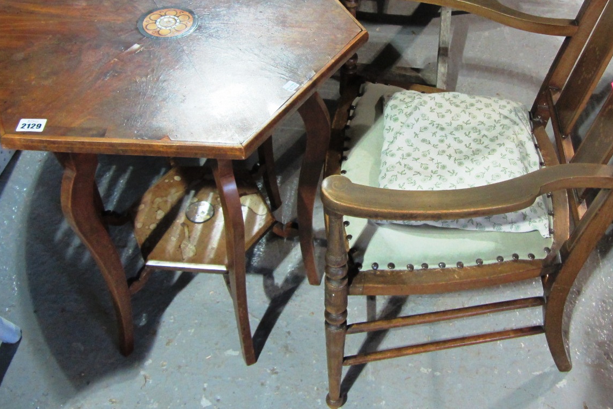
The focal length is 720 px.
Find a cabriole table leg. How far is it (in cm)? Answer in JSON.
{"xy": [96, 236], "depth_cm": 131.3}
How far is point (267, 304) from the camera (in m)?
1.650
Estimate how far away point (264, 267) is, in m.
1.719
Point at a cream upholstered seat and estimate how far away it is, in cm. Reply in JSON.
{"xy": [416, 236], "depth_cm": 128.0}
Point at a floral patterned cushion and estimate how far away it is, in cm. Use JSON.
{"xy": [460, 152], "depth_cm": 137.1}
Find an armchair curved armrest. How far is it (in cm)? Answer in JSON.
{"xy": [462, 198], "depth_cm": 110.2}
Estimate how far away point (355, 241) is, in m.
1.281
